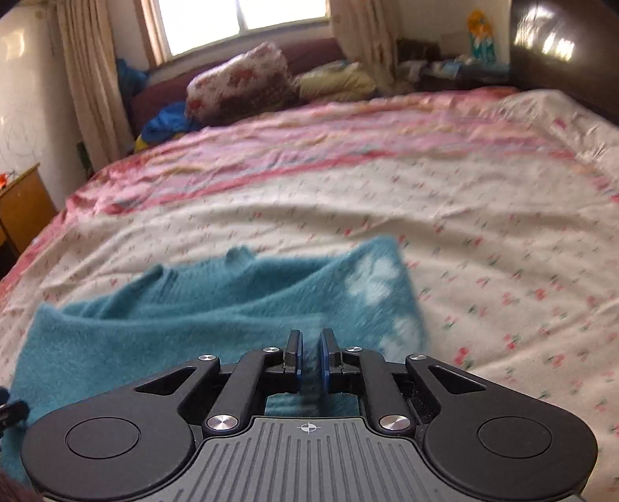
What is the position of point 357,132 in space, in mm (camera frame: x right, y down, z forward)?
(105, -265, 613)

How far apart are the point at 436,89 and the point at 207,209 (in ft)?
4.714

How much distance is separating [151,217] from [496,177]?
0.589 meters

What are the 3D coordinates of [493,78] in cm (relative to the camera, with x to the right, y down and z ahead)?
(82.8, -79.9, 97.5)

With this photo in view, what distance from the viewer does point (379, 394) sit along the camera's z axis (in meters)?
0.068

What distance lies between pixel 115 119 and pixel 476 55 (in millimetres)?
2423

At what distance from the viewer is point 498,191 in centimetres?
36.2

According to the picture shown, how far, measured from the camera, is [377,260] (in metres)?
0.221

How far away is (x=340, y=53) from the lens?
159.7 cm

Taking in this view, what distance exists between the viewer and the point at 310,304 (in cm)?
21.6

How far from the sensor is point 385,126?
2.043 feet

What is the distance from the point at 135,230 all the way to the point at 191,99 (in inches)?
49.75

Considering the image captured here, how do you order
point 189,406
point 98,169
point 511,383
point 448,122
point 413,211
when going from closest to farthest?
point 189,406
point 511,383
point 413,211
point 448,122
point 98,169

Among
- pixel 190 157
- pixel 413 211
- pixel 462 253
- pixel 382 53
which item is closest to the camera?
pixel 462 253

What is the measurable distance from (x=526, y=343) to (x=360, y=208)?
23.8 centimetres

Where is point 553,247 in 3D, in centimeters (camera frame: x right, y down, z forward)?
(27.5, -0.8, 24.8)

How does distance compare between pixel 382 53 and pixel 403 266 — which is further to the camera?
pixel 382 53

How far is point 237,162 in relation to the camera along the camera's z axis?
58.0 centimetres

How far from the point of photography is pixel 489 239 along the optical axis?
0.880 ft

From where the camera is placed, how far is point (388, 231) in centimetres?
31.6

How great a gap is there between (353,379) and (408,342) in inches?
3.21

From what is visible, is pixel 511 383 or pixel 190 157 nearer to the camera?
pixel 511 383

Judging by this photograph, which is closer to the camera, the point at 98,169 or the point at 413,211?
the point at 413,211
